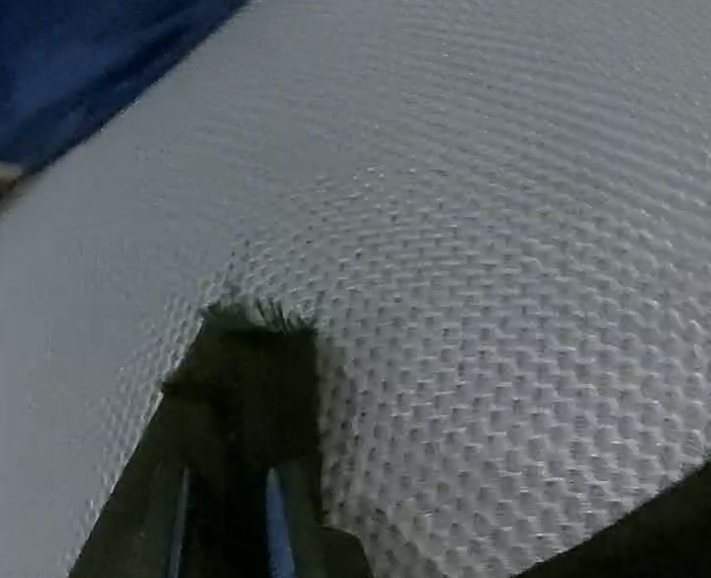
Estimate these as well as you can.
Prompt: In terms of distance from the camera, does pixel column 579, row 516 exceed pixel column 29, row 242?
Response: no

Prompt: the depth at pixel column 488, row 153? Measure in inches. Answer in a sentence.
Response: I'd estimate 6.8 in.

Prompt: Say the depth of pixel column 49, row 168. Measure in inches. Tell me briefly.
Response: Approximately 13.0 in.

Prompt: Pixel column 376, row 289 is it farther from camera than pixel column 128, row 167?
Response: no

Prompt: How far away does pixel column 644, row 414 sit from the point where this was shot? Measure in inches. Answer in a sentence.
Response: That's 4.7 in.

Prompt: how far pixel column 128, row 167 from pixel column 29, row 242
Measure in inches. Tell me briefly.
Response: About 3.1 in.

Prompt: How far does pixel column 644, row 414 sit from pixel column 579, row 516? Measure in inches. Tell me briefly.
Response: Estimated: 1.0 in.

